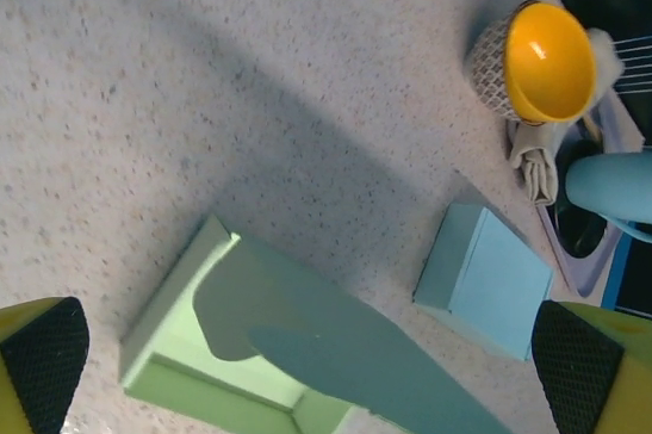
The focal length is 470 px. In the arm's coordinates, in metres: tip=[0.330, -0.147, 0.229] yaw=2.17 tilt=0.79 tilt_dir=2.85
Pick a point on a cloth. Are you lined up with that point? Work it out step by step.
Cloth: pixel (534, 142)
Spot straight below the gripper: (80, 209)
Gap right in the image ≈ 0.398 m
Gap up in the image ≈ 0.039 m
Image right, in the arm's axes = (cos(yaw), sin(yaw)) = (cos(2.17), sin(2.17)) = (-0.564, 0.826)
Image up, in the arm's axes = (-sin(yaw), cos(yaw)) = (-0.826, -0.564)
Move = gap right × image right + gap up × image up = 0.398 × (-0.564, 0.826) + 0.039 × (-0.826, -0.564) = (-0.257, 0.307) m
Target = tip + move = (0.330, -0.147) + (-0.257, 0.307) = (0.073, 0.160) m
Length of the move = √((-0.257)² + 0.307²) = 0.400 m
Lined up (within 0.02 m)? 0.400 ≥ 0.02, so no
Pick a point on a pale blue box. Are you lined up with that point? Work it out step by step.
Pale blue box: pixel (484, 284)
Spot straight below the gripper: (80, 209)
Gap right in the image ≈ 0.332 m
Gap up in the image ≈ -0.091 m
Image right, in the arm's axes = (cos(yaw), sin(yaw)) = (cos(2.17), sin(2.17)) = (-0.564, 0.826)
Image up, in the arm's axes = (-sin(yaw), cos(yaw)) = (-0.826, -0.564)
Move = gap right × image right + gap up × image up = 0.332 × (-0.564, 0.826) + (-0.091) × (-0.826, -0.564) = (-0.112, 0.326) m
Target = tip + move = (0.330, -0.147) + (-0.112, 0.326) = (0.218, 0.179) m
Length of the move = √((-0.112)² + 0.326²) = 0.345 m
Lined up (within 0.02 m)? 0.345 ≥ 0.02, so no
